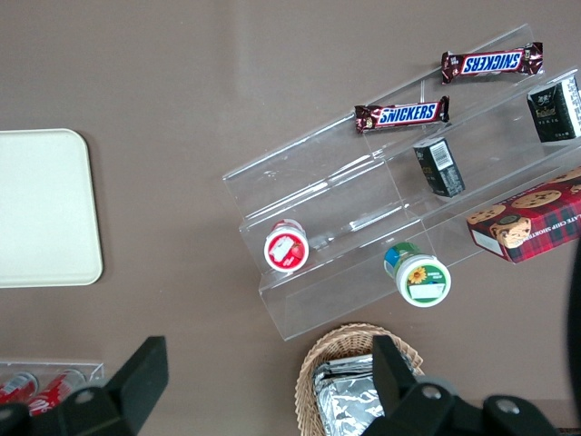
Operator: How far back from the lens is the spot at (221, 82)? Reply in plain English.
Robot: Approximately 21.7 inches.
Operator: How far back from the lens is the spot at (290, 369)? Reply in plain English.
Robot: Approximately 24.9 inches.
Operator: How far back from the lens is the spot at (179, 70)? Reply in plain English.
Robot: Approximately 21.6 inches.
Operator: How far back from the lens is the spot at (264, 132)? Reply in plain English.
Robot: Approximately 22.1 inches.
